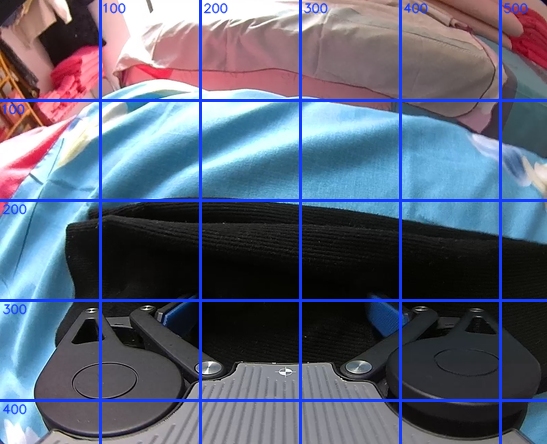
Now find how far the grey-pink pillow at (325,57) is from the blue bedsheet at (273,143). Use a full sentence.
A straight line from the blue bedsheet at (273,143) to the grey-pink pillow at (325,57) would be 47.3cm long.
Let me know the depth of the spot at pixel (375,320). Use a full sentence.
The distance from the camera to the spot at pixel (375,320) is 11.4cm.
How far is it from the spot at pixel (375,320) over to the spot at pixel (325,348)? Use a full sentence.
The distance separating the spot at pixel (375,320) and the spot at pixel (325,348) is roughly 2.8cm.
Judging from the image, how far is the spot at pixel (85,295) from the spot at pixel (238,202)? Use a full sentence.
Measured point to point, the spot at pixel (85,295) and the spot at pixel (238,202) are 13.2cm apart.
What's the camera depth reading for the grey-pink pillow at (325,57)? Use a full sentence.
The grey-pink pillow at (325,57) lies at roughly 50.2cm from the camera.
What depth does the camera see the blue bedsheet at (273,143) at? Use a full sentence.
From the viewpoint of this photo, the blue bedsheet at (273,143) is 19.6cm away.
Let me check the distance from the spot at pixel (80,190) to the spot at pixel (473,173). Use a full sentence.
The distance of the spot at pixel (80,190) from the spot at pixel (473,173) is about 38.9cm.
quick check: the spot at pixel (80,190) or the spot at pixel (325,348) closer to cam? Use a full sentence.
Looking at the spot at pixel (80,190) and the spot at pixel (325,348), the camera sits closer to the spot at pixel (325,348).
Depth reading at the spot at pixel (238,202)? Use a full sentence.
The distance between the lens and the spot at pixel (238,202) is 16.1cm.
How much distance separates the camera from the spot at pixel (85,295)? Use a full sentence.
In this image, the depth of the spot at pixel (85,295) is roughly 13.8cm.
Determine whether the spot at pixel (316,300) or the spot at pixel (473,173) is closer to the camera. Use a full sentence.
In this photo, of the spot at pixel (316,300) and the spot at pixel (473,173), the one closer to the camera is the spot at pixel (316,300).
